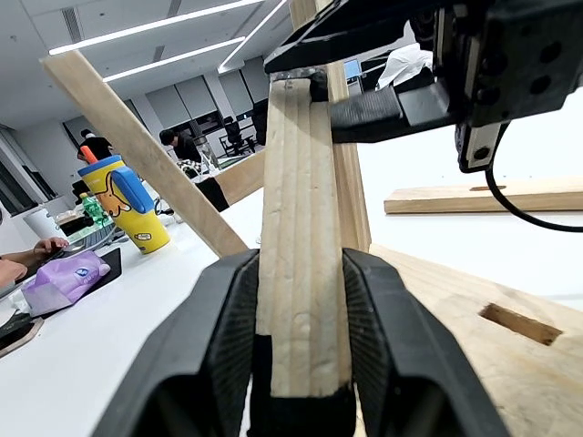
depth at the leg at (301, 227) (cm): 9.7
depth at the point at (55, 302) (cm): 49.8
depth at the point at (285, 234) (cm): 9.6
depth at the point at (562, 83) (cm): 9.4
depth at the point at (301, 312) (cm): 8.3
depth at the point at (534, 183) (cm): 26.8
